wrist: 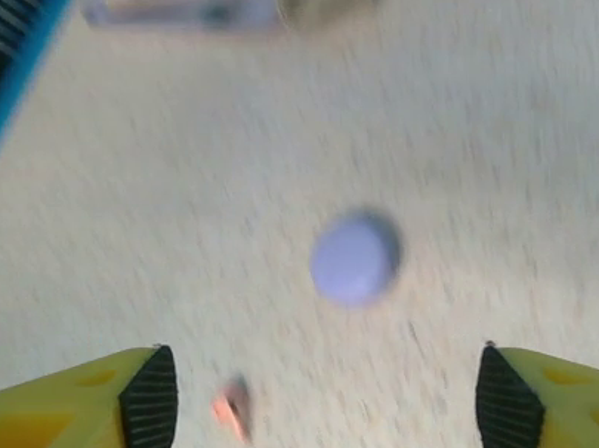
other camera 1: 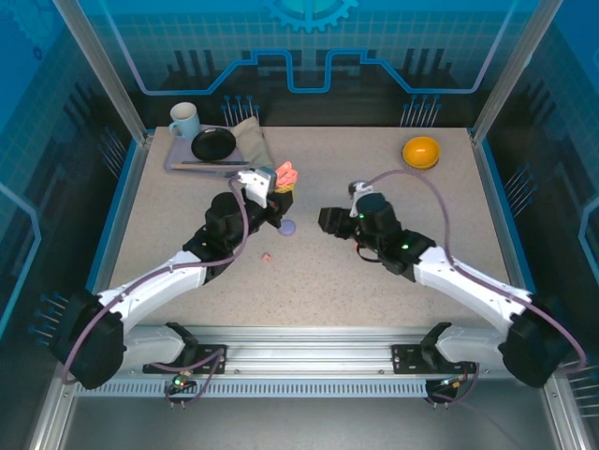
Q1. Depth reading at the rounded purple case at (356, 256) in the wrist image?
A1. Around 0.314 m

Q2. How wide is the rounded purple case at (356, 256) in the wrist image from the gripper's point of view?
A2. Around 0.056 m

